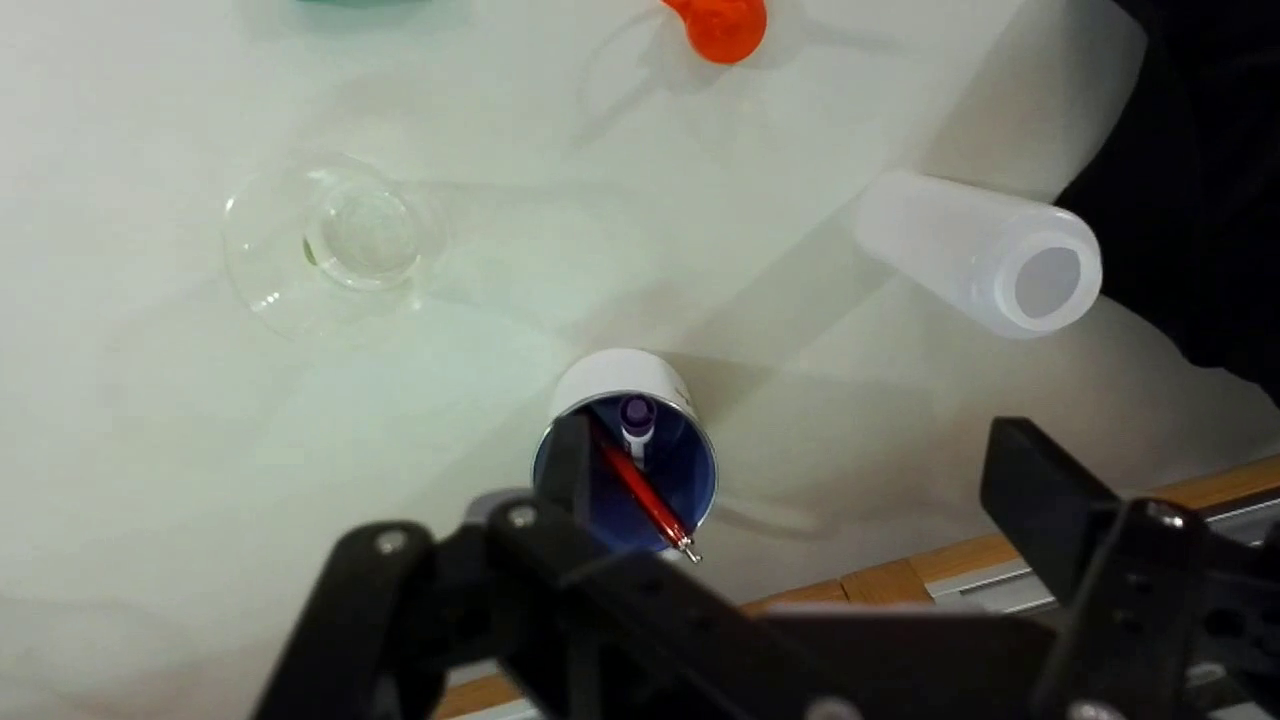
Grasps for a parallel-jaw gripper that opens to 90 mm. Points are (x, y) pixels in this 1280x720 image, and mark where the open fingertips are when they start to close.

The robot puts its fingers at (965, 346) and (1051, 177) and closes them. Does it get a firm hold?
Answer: Yes

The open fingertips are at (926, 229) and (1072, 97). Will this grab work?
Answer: No

